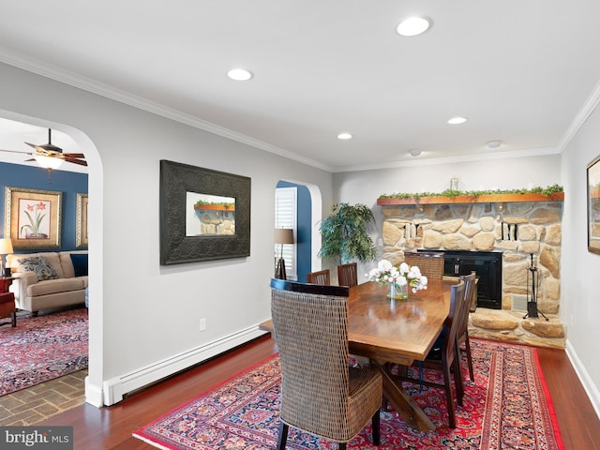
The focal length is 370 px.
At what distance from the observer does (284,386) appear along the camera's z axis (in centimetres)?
198

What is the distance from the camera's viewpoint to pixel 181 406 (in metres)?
2.67

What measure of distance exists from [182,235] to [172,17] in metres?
1.91

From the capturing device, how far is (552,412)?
2.59 m

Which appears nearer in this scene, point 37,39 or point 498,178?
point 37,39

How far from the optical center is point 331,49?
205 centimetres

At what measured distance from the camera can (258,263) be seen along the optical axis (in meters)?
4.30

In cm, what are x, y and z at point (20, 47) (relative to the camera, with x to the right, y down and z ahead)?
(-157, -100, 206)

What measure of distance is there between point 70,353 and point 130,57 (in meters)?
3.15

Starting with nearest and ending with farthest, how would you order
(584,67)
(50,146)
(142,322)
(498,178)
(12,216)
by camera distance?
(584,67), (142,322), (50,146), (498,178), (12,216)

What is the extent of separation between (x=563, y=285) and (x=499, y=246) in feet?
2.70

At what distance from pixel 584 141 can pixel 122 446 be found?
417 cm

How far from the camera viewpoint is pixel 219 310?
12.2 feet

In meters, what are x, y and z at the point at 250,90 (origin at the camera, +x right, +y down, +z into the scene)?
(-0.36, -0.98, 2.67)

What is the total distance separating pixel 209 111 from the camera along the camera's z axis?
3150 mm

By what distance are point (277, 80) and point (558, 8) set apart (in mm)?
1565

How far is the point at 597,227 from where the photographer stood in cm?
269

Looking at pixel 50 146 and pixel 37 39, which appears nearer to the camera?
pixel 37 39

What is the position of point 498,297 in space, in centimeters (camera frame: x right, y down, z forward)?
(259, 95, 478)

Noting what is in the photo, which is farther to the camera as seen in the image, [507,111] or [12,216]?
[12,216]

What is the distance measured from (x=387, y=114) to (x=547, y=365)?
2844 mm

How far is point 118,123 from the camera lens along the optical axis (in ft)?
9.12

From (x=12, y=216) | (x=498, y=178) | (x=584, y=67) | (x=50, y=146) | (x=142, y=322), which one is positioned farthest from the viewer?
(x=12, y=216)
